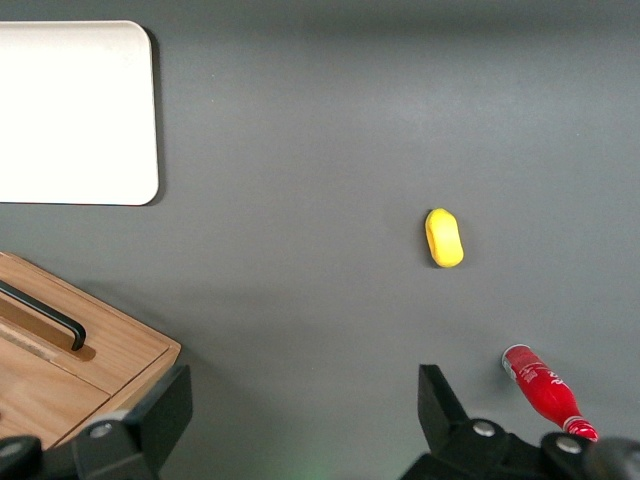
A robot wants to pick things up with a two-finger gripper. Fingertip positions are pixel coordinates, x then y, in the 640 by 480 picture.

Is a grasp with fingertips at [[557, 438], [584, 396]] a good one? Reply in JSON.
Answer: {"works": true}

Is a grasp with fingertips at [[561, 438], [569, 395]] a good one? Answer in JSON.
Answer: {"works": true}

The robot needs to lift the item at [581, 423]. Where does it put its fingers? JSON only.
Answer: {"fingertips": [[551, 434], [591, 398]]}

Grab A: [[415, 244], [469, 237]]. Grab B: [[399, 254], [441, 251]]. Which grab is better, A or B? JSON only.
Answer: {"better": "A", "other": "finger_hits_object"}

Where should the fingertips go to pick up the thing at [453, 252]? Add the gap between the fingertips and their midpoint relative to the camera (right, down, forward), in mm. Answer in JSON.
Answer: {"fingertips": [[420, 241], [462, 233]], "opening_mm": 61, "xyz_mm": [169, -4, 558]}

